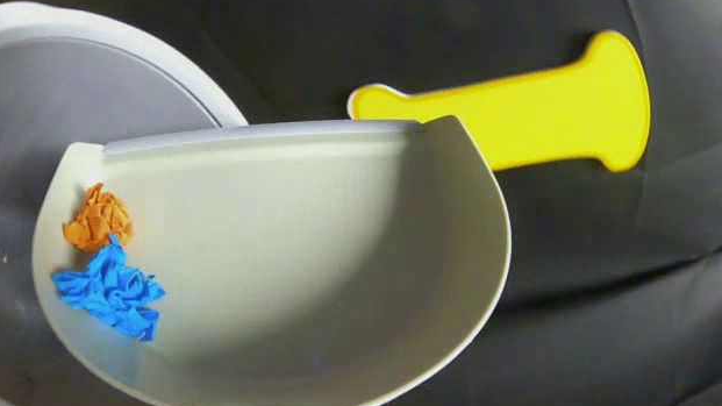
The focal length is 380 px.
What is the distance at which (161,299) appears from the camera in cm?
14.1

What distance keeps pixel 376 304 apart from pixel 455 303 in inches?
1.37

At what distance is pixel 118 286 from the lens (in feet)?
0.42

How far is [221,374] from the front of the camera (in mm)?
127

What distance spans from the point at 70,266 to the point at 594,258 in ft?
1.71

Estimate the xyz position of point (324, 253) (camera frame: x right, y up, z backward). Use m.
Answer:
(-0.016, -0.025, -0.164)

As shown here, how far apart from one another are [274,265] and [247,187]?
0.04 metres

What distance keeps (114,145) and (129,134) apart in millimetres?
12

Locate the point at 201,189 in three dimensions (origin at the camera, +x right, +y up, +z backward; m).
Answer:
(-0.075, 0.008, -0.164)

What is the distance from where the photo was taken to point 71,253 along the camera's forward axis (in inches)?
4.90

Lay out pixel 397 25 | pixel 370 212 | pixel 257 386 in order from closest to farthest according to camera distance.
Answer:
pixel 257 386
pixel 370 212
pixel 397 25

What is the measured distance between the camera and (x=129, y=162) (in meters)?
0.16

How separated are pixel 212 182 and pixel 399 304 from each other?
10.8 cm

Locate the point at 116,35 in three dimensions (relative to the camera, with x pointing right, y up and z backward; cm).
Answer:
(-10.6, 9.4, -12.8)

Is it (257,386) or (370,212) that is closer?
(257,386)

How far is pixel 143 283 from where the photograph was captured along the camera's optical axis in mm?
137

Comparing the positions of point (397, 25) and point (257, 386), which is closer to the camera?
point (257, 386)

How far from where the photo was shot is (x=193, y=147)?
16.5cm

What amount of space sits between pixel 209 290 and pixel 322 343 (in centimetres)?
5.6

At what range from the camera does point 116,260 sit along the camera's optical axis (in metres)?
0.13

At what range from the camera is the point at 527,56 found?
28.0 centimetres

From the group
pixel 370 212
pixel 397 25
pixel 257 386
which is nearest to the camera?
pixel 257 386
